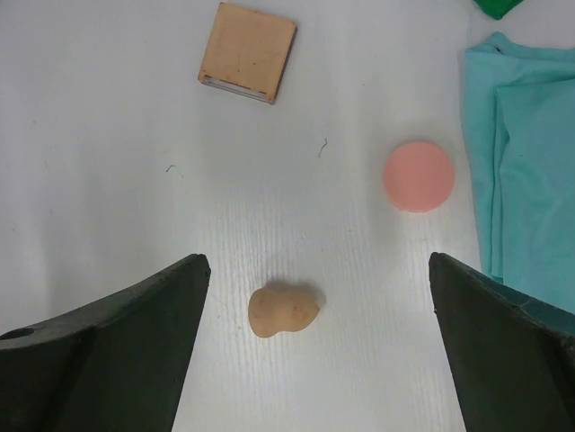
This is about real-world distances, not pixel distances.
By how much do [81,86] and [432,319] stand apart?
1.203ft

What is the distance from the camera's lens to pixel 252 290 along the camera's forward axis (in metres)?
0.338

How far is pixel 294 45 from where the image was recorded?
1.055 feet

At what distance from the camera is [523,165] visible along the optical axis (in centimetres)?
26.8

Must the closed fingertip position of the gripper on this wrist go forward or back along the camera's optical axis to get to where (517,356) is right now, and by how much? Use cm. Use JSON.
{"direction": "back", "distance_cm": 7.0}

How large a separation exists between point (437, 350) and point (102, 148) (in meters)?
0.338

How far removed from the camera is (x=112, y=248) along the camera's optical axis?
1.192 ft

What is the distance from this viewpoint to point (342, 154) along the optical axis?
31.7cm

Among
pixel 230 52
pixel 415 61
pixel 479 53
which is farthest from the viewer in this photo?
pixel 230 52

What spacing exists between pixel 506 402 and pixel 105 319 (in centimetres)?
9.2

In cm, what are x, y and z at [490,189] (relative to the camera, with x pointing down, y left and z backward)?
(-2.0, -15.6, -28.5)

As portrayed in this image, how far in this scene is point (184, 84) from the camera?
0.343 m

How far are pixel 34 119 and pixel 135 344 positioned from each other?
360 mm

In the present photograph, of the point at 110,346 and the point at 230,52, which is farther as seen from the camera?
the point at 230,52

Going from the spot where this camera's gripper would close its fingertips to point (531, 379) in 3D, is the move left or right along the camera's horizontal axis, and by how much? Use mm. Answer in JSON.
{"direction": "right", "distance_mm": 38}

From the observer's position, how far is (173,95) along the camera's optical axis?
0.345 meters

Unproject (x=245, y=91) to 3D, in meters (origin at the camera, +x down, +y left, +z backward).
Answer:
(-0.103, 0.034, -0.326)

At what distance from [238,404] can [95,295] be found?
163 mm

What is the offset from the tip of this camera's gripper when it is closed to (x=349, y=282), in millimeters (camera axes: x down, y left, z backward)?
(38, -41, -171)

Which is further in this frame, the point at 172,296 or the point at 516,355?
the point at 172,296

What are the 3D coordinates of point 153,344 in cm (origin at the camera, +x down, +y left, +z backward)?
(3.4, 3.5, -10.5)

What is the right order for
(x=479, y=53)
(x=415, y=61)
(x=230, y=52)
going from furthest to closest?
(x=230, y=52) → (x=415, y=61) → (x=479, y=53)

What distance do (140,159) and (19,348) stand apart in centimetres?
31.2

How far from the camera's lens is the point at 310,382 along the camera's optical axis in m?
0.330

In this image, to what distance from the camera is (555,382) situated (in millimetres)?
66

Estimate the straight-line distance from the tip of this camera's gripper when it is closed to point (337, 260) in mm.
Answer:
176

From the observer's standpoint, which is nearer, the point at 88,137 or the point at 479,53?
the point at 479,53
